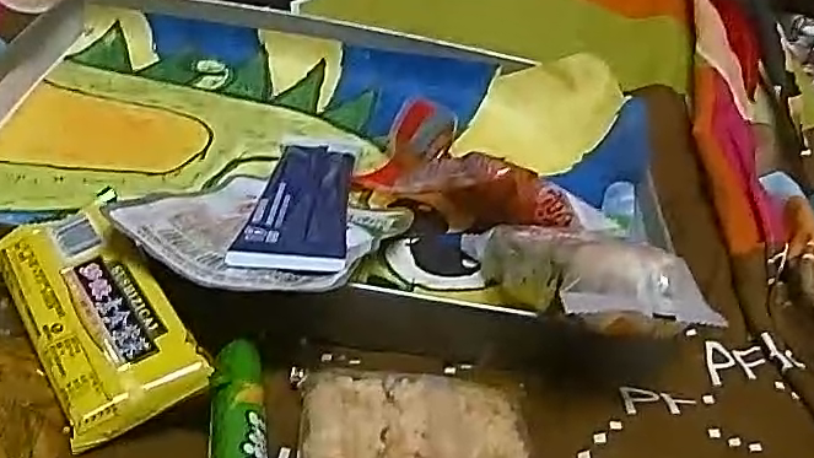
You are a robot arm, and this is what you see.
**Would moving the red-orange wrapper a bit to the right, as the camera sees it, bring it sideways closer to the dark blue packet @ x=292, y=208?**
no

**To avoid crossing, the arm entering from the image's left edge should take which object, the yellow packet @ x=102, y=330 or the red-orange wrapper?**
the yellow packet

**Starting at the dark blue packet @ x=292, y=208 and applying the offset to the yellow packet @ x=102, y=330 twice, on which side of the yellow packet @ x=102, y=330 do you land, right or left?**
left

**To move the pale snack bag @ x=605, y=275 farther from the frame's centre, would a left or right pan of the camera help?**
left

